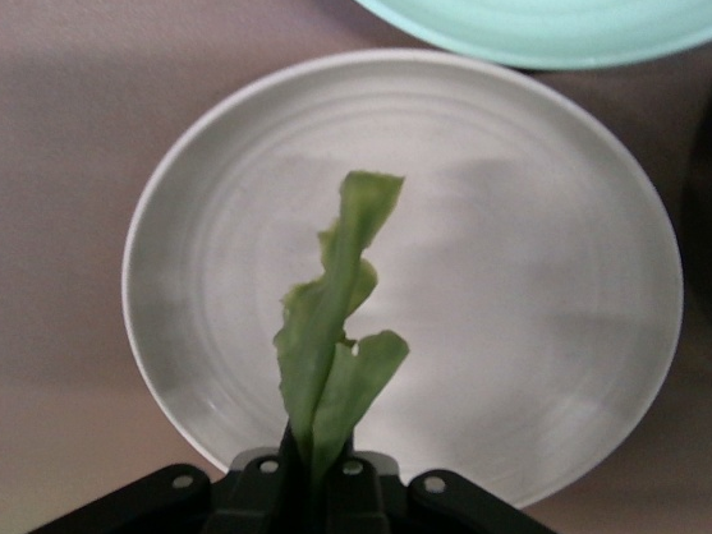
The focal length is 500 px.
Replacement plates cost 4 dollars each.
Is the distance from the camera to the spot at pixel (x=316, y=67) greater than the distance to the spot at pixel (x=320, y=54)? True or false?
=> False
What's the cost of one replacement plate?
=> One replacement plate costs 4 dollars.
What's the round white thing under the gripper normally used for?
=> It's a plate, normally used for serving or eating food.
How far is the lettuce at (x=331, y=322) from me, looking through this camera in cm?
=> 13.6 centimetres
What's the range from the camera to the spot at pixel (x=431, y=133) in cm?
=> 16.2 centimetres
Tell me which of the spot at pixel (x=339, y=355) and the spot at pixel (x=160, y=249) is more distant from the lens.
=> The spot at pixel (x=160, y=249)
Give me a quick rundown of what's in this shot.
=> A black gripper is holding a piece of leafy green, probably lettuce, over a round white plate. Part of a light teal dish shows at the top edge, and everything sits on a plain brownish surface.
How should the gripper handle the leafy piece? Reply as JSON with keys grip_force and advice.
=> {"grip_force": "low", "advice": "Hold it gently so the leaf doesn't tear or bruise, and lower it slowly before releasing."}
